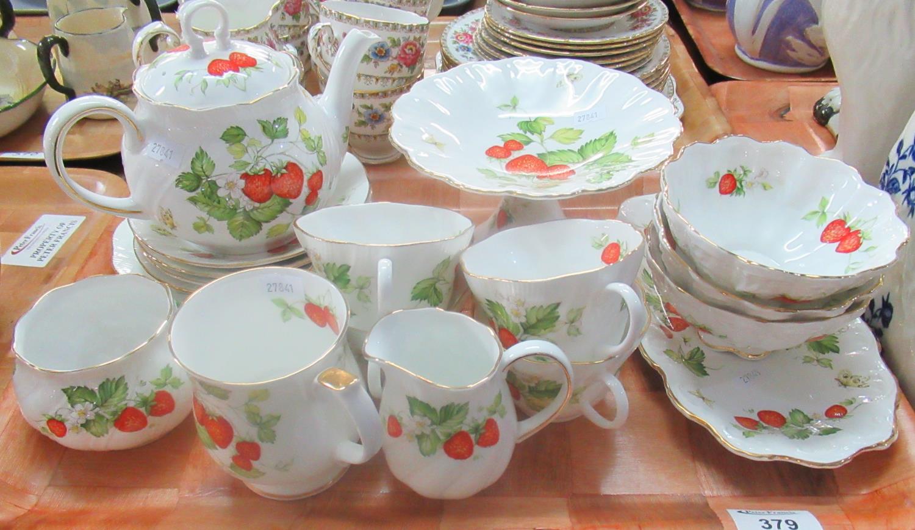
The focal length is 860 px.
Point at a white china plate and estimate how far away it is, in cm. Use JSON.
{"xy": [539, 121], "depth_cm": 57.5}
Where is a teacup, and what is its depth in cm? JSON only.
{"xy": [276, 381], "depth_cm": 39.3}
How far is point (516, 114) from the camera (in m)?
0.58
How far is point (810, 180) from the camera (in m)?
0.54
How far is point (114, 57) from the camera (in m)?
0.71
